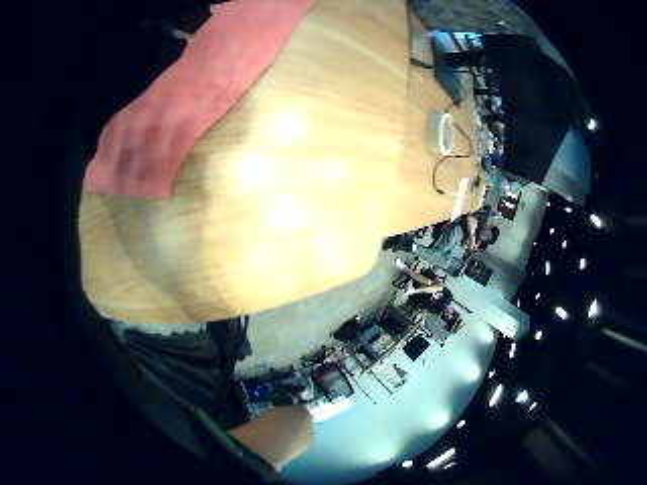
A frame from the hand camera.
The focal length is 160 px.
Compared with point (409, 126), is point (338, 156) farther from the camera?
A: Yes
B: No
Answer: B
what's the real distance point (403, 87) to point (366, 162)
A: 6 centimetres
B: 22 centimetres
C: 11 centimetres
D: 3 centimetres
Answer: C
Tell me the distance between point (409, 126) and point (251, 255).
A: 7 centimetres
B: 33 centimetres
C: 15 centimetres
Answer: B
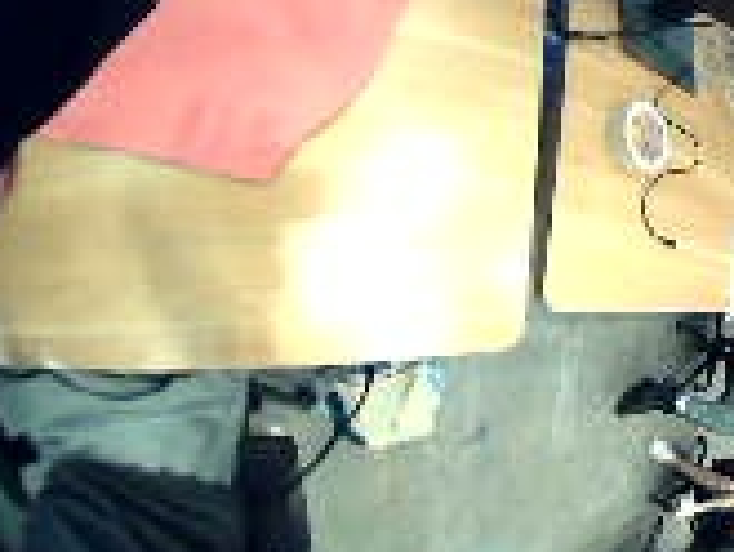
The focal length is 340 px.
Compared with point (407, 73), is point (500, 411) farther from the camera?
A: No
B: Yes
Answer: B
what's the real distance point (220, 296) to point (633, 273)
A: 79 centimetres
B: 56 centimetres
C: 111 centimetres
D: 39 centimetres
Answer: B
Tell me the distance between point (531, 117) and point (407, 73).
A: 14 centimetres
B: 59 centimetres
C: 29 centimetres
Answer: A
